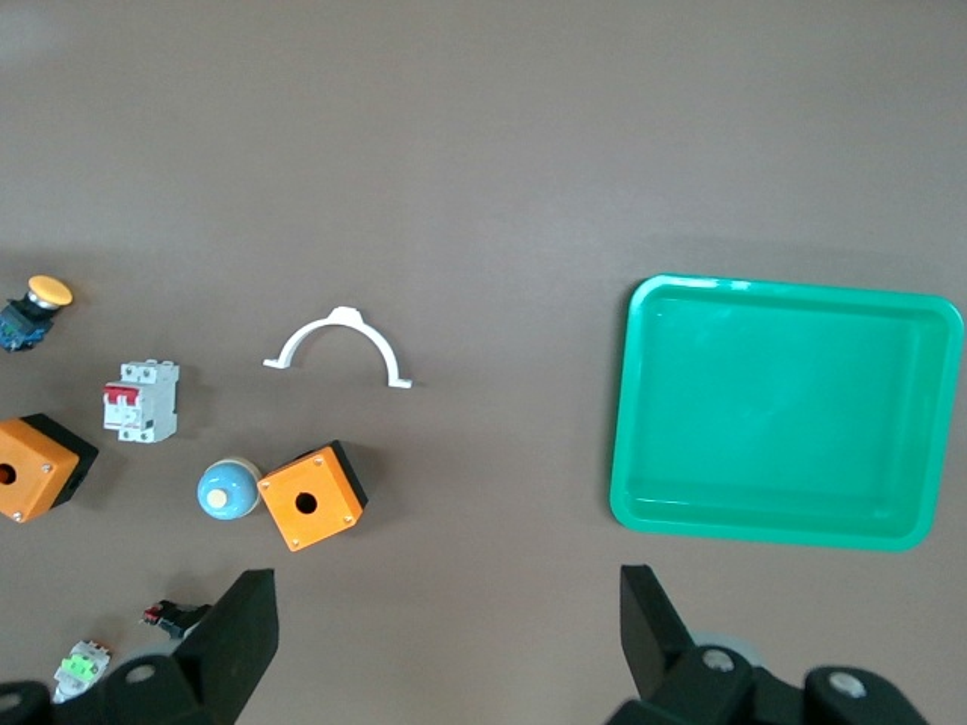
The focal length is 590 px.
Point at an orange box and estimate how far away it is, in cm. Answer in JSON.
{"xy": [313, 497], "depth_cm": 57.1}
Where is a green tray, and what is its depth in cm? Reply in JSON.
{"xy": [783, 408], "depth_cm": 61.0}
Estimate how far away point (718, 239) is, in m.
0.595
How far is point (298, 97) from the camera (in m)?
0.585
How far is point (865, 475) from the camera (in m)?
0.615
